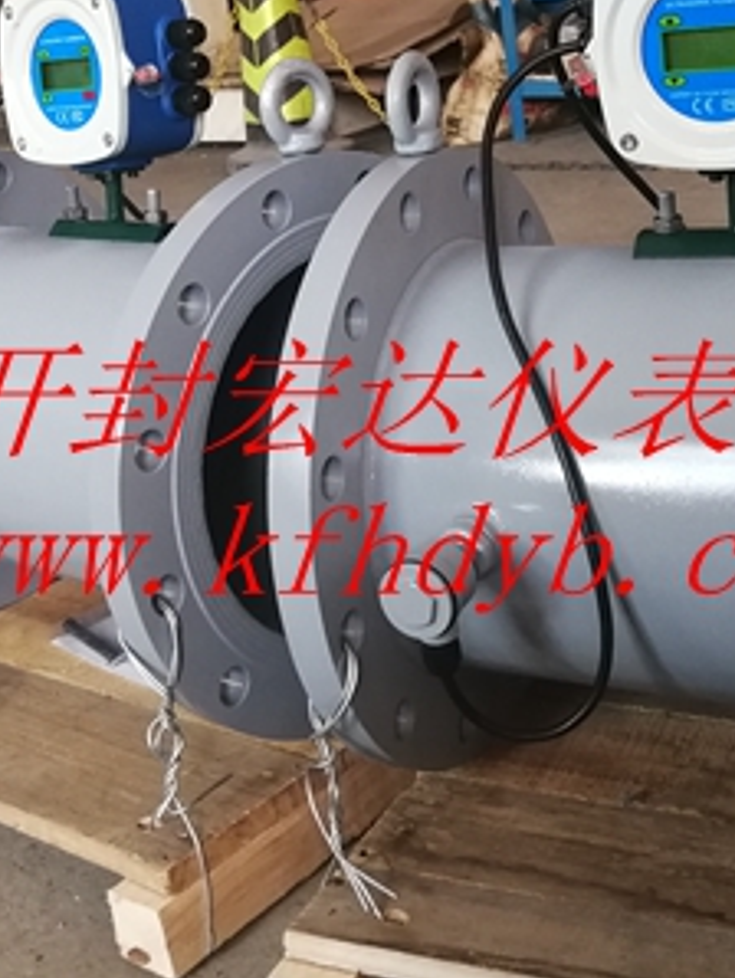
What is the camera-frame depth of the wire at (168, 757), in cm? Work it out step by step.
Edges: (157, 594), (203, 958)
True span parallel to the image plane ≈ 22.8 cm
Apparent span = √((203 - 157)² + (958 - 594)²) = 367 px
Focal length ≈ 1540 px
Distance = focal length × true span / apparent span = 1540 × 22.8 / 367 = 95.7 cm
